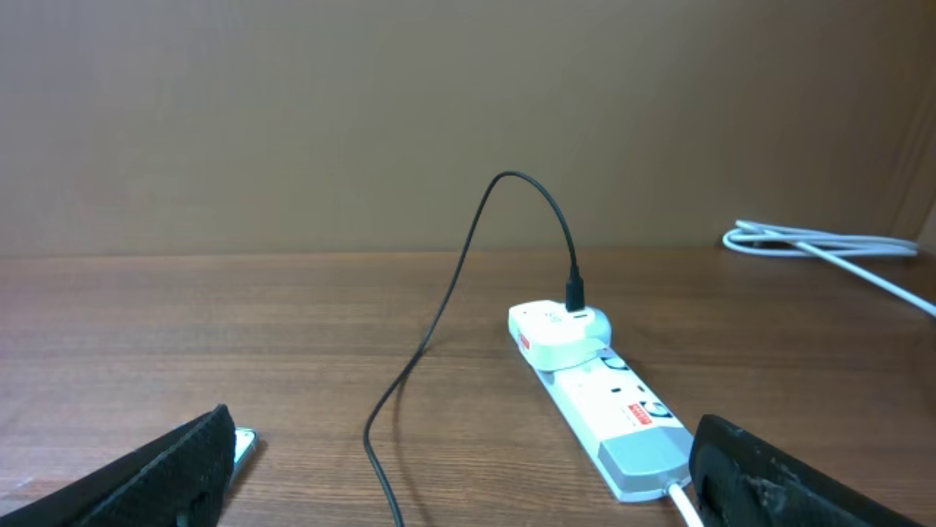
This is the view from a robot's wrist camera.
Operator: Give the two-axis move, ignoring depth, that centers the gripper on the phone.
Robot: 0.152 metres left, 0.187 metres down
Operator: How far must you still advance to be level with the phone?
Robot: 0.173 metres
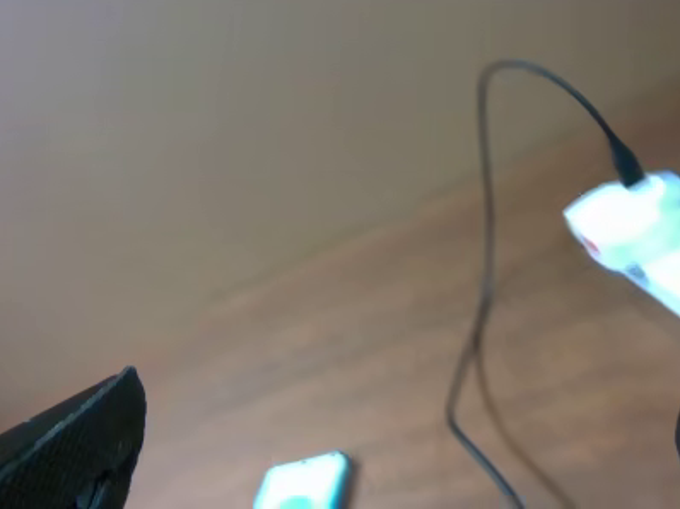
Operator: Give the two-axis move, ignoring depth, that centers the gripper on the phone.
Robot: 0.070 metres left, 0.244 metres down
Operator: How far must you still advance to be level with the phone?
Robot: 0.176 metres
